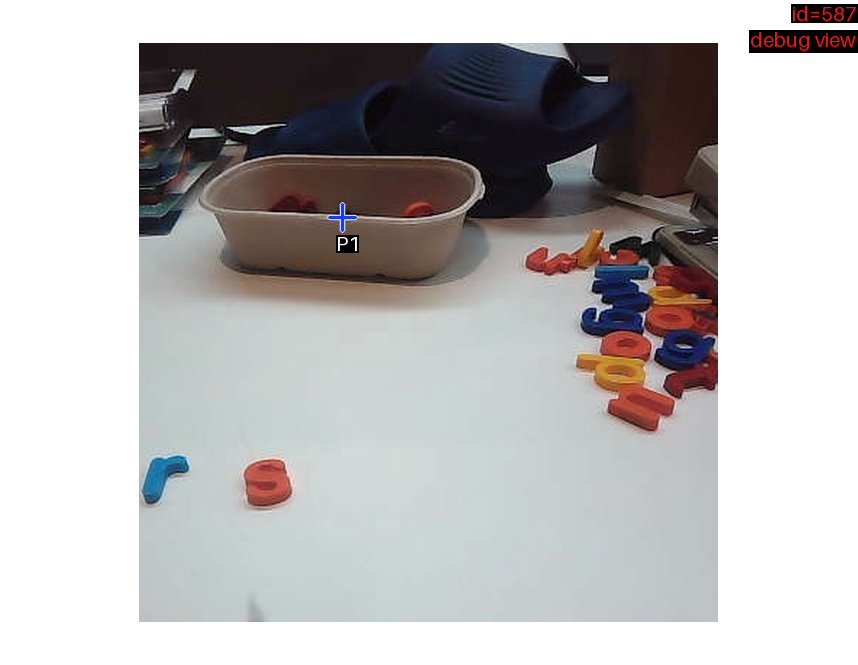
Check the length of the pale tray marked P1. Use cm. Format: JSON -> {"value_cm": 16.1}
